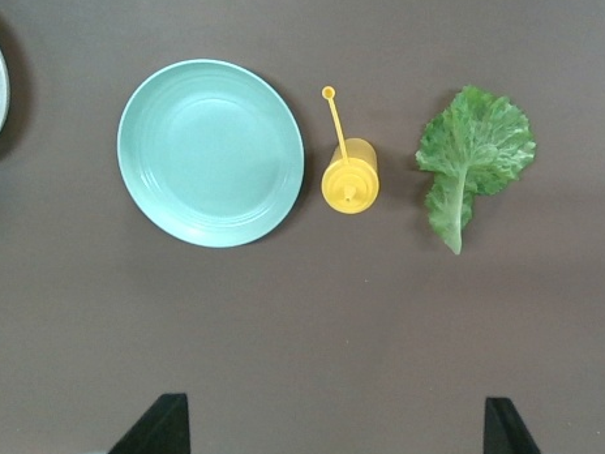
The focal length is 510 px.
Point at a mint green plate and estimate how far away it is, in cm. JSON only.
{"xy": [210, 154], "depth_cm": 55.2}
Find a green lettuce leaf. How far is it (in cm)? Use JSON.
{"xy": [477, 148], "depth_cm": 53.3}
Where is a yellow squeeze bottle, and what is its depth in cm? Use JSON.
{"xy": [350, 178], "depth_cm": 41.0}
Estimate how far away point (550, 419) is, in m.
0.642
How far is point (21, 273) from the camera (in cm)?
60.0
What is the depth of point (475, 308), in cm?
60.2
